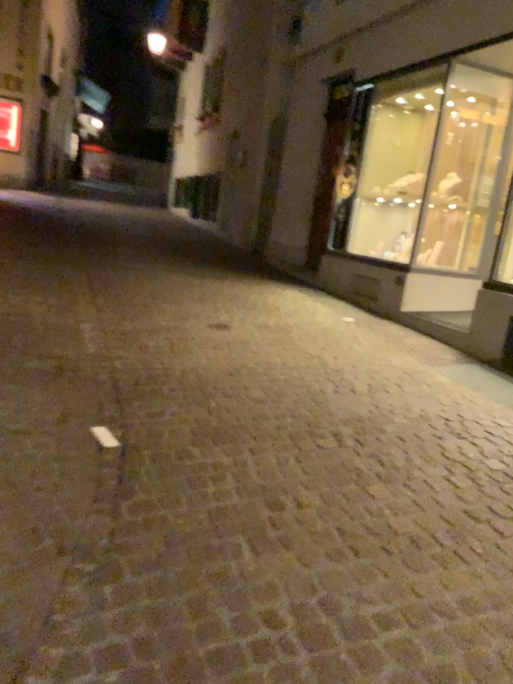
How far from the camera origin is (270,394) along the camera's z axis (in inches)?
130

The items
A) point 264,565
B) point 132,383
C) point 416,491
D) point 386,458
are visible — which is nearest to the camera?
point 264,565

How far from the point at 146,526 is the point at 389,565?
832mm

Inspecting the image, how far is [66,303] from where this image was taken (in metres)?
4.59

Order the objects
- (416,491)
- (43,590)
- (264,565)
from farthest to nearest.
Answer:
(416,491) > (264,565) > (43,590)

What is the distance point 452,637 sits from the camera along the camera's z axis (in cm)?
167

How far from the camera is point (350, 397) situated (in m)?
3.40

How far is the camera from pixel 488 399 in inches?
143

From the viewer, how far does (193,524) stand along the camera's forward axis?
6.90 ft

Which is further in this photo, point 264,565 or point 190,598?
point 264,565

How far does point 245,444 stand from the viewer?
271 cm

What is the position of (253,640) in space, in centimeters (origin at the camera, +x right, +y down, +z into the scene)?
(-1, 81, 162)

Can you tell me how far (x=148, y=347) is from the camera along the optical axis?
12.7 feet

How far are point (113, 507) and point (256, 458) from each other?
2.29 ft

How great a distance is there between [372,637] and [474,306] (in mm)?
3385

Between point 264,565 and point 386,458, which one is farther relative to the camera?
point 386,458

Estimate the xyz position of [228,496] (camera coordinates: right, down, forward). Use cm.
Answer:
(-11, 60, 229)

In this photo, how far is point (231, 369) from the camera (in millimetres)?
3646

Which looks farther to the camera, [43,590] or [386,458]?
[386,458]

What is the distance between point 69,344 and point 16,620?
2257 mm

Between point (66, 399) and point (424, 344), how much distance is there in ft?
9.75

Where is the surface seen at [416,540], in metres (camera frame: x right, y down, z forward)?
(0.57, 0.70, 2.11)

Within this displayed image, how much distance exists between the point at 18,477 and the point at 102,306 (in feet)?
8.58
